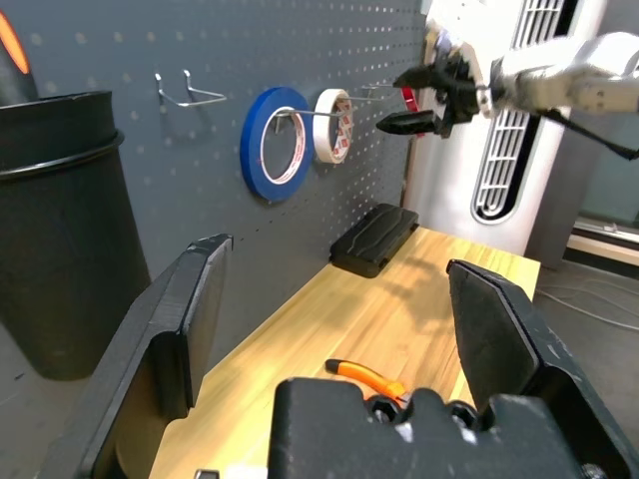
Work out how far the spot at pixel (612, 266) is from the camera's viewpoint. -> About 165.5 centimeters
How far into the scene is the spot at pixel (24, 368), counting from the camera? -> About 24.8 centimeters
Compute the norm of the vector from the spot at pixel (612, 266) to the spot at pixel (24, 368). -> About 203.3 centimeters
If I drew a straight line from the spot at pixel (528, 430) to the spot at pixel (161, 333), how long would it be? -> About 6.8 centimeters
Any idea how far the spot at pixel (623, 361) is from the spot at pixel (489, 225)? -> About 66.0 centimeters
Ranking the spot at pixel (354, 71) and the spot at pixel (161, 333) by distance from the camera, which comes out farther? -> The spot at pixel (354, 71)
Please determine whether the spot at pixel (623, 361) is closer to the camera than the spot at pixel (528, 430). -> No
